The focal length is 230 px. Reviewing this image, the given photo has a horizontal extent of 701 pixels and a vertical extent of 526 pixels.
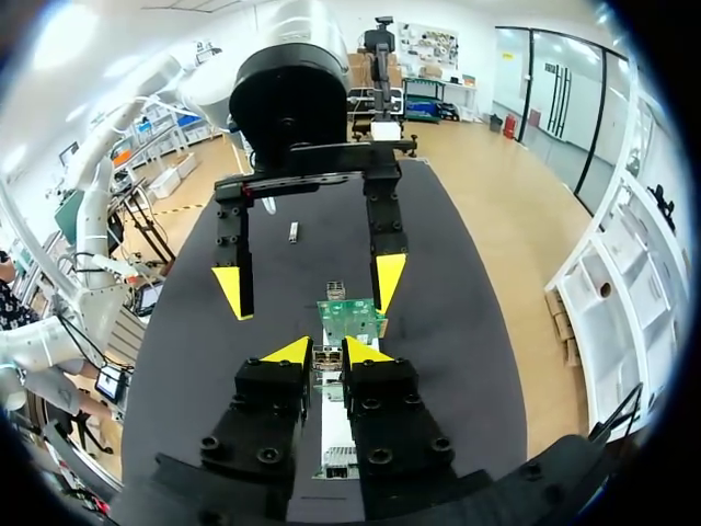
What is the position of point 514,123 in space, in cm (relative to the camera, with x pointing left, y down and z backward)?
(-301.3, -225.4, -255.5)

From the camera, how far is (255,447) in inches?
1.78

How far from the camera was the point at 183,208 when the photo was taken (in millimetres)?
2069

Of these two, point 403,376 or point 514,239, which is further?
point 514,239

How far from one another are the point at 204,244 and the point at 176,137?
13.825ft

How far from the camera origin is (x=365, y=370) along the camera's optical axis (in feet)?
0.265

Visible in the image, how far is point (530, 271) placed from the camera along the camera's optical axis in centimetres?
114.1

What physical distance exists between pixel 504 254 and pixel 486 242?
0.154m

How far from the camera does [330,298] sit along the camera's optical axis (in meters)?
0.203

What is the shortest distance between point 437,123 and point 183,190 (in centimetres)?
376.1

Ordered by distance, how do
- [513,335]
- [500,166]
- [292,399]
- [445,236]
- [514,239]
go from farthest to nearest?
[500,166]
[514,239]
[513,335]
[445,236]
[292,399]

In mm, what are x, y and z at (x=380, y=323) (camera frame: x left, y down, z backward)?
(-46, 71, -234)

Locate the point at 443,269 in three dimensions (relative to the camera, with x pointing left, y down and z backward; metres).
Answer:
(-0.191, 0.023, -0.384)

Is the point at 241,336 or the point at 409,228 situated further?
the point at 409,228

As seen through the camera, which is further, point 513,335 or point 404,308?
point 513,335

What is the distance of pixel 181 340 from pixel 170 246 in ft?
5.986

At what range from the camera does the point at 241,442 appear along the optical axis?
0.046 meters

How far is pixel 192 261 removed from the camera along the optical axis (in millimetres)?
465

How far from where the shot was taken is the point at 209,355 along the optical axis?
12.46 inches

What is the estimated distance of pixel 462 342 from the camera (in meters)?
0.293

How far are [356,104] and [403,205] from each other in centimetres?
305.5

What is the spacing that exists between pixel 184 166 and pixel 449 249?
3.466 metres

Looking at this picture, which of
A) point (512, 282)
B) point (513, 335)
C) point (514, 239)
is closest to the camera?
point (513, 335)
